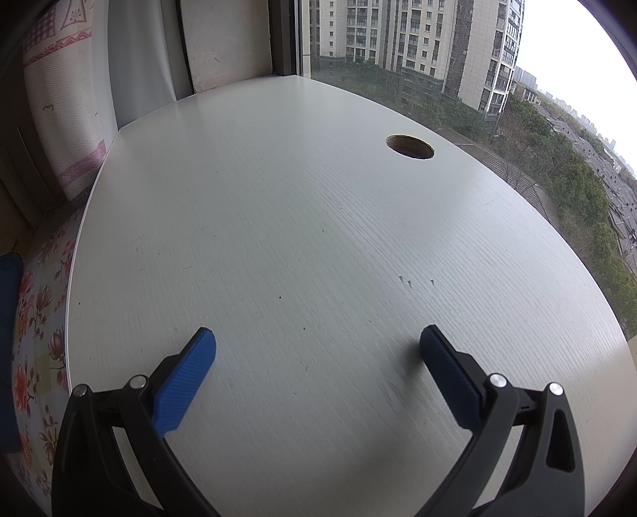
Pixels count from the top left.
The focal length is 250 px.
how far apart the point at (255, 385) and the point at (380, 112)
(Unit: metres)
The 3D distance between the point at (255, 385) and the point at (380, 112) comes to 0.340 m.
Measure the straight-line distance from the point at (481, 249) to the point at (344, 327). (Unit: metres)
In the real scene, the point at (481, 249) and the point at (344, 327) are separated by 0.116 m, point to point.
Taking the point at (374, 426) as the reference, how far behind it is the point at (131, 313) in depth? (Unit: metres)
The front-to-back separation from the point at (374, 426) back to the point at (131, 313) is 0.031 m.
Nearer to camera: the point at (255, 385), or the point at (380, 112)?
From the camera's viewpoint, the closer of the point at (255, 385) and the point at (380, 112) is the point at (255, 385).
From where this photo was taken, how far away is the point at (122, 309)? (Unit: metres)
Along the camera's viewing axis, the point at (122, 309) is 0.124 m out.
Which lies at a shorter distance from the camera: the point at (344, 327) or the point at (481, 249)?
Comparing the point at (344, 327) with the point at (481, 249), the nearer to the camera is the point at (344, 327).
